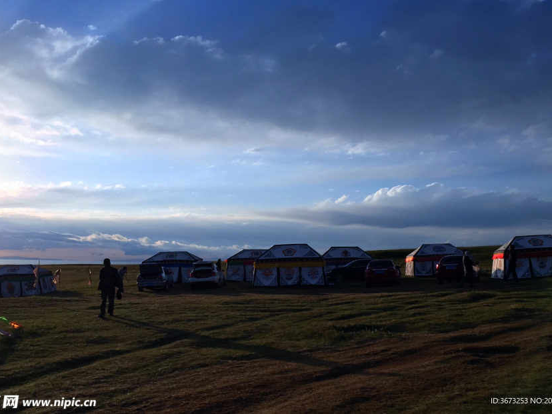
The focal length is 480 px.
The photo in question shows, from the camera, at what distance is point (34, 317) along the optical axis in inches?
701

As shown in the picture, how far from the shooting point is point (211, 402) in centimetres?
747

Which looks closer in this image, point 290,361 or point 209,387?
point 209,387

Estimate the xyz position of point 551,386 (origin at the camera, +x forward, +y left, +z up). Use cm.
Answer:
(711, -419, -273)

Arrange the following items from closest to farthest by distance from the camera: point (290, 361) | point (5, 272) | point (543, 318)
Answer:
point (290, 361) → point (543, 318) → point (5, 272)

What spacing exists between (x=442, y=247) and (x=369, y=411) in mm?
32675

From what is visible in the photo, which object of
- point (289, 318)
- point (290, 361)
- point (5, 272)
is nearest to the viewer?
point (290, 361)

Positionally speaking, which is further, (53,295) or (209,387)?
(53,295)

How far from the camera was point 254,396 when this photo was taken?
7669mm

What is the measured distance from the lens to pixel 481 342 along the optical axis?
10.7 m

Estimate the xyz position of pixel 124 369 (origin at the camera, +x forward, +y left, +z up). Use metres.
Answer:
(9.96, 3.10, -3.34)

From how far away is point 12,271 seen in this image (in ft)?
116

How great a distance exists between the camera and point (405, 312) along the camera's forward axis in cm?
1567

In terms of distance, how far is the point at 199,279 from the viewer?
3211 centimetres

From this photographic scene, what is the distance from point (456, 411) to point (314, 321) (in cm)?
880

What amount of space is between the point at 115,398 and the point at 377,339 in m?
6.44

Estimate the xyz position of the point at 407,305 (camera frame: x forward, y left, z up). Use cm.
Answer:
(1724, -477, -360)

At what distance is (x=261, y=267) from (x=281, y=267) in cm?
128

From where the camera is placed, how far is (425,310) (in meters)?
15.8

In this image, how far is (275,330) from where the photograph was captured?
1390 centimetres

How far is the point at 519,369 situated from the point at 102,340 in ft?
33.5

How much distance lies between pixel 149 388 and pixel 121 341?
4.74 meters
